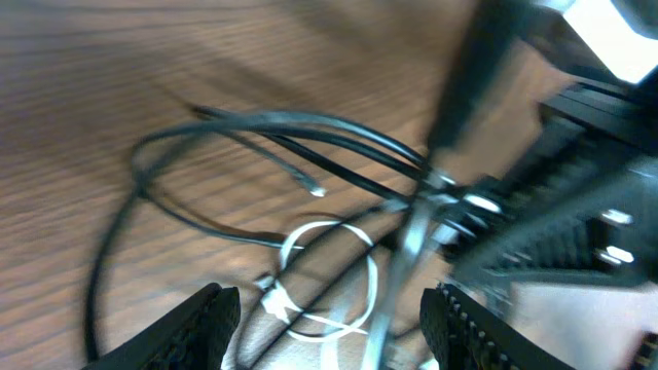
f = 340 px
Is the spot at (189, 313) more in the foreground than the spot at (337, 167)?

Yes.

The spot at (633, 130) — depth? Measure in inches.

4.7 inches or so.

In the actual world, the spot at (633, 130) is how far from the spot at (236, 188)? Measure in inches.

I get 9.2 inches.

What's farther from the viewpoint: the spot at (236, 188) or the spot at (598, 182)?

Farther: the spot at (236, 188)

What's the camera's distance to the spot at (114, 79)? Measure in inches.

It's roughly 9.3 inches from the lens.

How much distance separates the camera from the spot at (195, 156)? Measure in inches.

It's 9.9 inches away.

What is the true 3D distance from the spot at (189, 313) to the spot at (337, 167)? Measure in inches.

I get 9.4 inches.

